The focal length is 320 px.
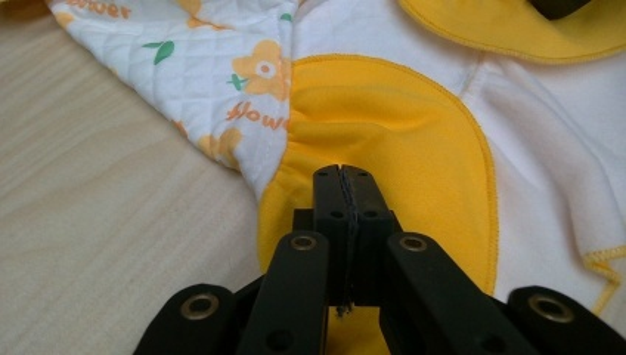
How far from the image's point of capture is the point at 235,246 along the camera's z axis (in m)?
0.110

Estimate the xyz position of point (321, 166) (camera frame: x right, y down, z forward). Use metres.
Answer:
(0.003, -0.004, 0.108)

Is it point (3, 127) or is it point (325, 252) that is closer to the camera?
point (325, 252)

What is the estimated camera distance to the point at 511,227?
113 mm

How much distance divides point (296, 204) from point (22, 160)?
4.29 inches

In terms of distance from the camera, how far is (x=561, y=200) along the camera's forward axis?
0.118 m

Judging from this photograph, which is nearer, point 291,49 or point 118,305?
point 118,305

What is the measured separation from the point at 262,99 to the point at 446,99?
69 mm

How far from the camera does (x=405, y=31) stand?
148 millimetres

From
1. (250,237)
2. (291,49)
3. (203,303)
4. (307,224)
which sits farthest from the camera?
(291,49)

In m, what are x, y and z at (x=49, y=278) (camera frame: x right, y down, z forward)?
(-0.086, 0.033, 0.103)

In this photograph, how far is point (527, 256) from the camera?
10.9 centimetres

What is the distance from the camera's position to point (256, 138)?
10.5 cm

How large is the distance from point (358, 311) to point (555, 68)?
5.65 inches

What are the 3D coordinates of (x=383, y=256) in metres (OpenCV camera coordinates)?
(0.016, 0.018, 0.075)

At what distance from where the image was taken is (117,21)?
150 millimetres

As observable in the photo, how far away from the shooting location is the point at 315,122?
117mm

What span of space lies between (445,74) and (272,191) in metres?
0.098

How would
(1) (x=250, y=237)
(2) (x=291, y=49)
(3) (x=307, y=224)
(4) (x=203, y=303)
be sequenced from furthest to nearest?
1. (2) (x=291, y=49)
2. (1) (x=250, y=237)
3. (3) (x=307, y=224)
4. (4) (x=203, y=303)

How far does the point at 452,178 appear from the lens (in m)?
0.100

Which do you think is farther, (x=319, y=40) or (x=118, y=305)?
(x=319, y=40)

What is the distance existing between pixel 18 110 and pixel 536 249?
0.676 feet
